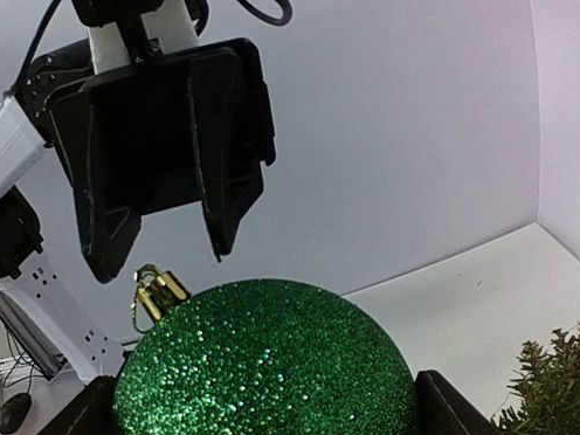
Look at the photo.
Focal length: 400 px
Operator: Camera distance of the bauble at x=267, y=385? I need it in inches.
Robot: 2.6 in.
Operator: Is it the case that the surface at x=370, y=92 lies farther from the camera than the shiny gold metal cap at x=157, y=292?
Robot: yes
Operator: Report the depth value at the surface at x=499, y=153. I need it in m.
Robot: Estimated at 0.643 m.
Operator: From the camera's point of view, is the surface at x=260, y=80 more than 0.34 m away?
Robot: no
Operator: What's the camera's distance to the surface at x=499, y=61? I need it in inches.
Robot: About 22.2 in.
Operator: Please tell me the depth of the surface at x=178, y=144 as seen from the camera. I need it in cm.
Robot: Looks like 16.5 cm.
